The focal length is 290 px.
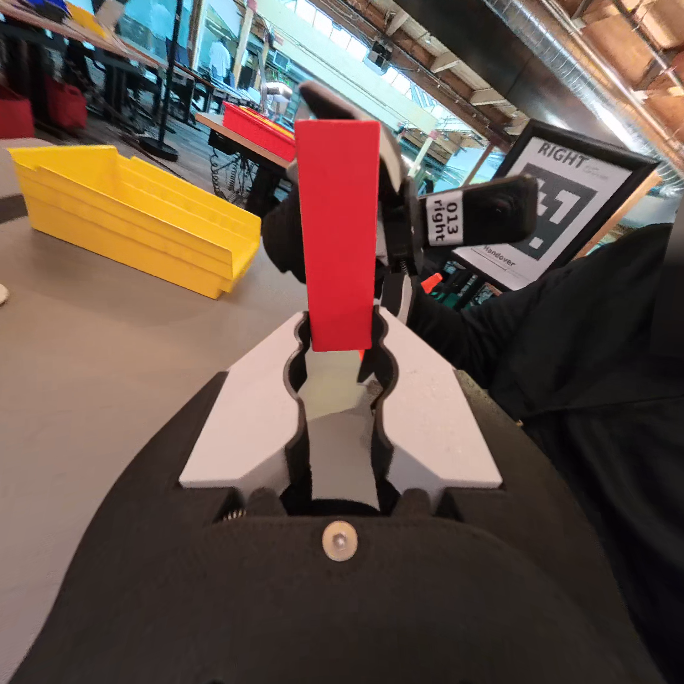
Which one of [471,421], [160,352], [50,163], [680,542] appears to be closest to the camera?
[471,421]

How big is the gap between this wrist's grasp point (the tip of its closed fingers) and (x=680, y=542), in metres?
0.33

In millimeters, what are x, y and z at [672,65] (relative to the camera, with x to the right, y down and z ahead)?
(3451, -2896, 3000)

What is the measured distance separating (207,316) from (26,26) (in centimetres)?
285.0

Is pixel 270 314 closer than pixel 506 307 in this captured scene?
No

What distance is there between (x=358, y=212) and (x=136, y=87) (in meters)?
4.88

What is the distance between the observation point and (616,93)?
3.26m

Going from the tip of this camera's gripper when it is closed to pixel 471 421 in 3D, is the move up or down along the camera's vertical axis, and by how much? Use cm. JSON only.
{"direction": "down", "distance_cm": 3.6}

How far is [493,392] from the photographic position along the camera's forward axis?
0.39 m

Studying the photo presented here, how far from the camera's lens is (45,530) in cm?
20.2

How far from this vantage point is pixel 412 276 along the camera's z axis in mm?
230

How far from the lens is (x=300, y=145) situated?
100 millimetres

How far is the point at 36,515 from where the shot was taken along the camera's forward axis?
0.21 m

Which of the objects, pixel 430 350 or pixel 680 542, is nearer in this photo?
pixel 430 350

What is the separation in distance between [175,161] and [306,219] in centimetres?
419.2

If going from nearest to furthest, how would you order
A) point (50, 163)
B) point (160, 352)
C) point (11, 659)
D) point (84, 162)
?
point (11, 659) → point (160, 352) → point (50, 163) → point (84, 162)

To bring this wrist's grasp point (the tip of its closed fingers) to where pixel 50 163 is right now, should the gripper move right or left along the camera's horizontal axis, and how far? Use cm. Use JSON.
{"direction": "left", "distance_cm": 41.7}

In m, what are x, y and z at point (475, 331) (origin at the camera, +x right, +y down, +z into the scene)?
(0.199, -0.015, 0.429)

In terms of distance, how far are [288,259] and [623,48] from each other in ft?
17.64

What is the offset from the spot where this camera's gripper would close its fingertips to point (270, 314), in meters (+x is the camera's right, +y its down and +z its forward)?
(-0.134, -0.036, 0.385)

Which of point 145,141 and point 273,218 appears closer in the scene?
point 273,218

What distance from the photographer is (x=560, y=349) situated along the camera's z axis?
354mm

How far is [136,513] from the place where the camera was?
0.186 feet

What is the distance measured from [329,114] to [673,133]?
5919 millimetres

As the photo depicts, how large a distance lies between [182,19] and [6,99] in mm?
4971

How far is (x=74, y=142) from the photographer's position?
94.11 inches

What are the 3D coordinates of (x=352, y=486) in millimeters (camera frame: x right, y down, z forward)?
(13, 173, 345)
